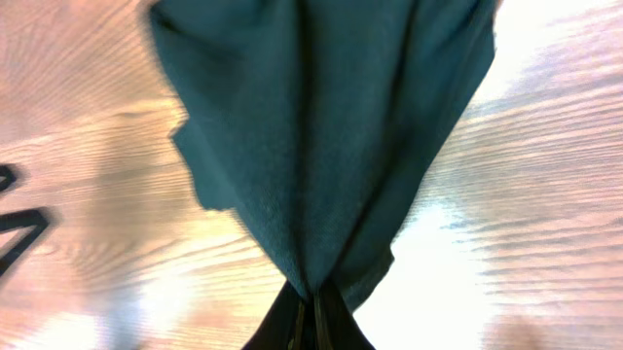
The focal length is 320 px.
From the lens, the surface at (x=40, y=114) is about 41.8 cm away.
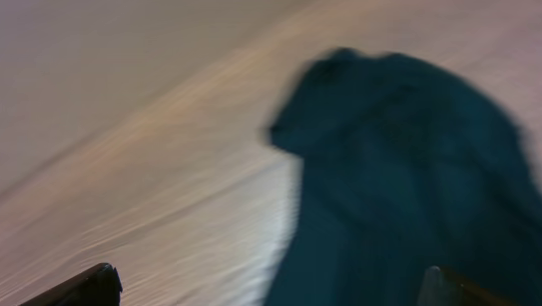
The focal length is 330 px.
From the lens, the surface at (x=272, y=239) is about 32.3 cm away.
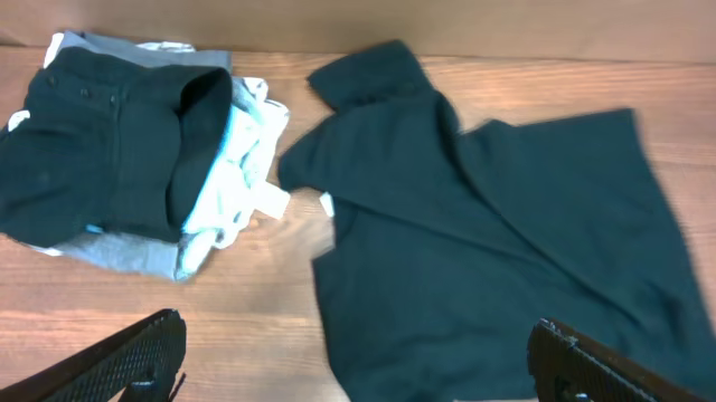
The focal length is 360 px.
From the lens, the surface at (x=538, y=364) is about 9.1 cm away.
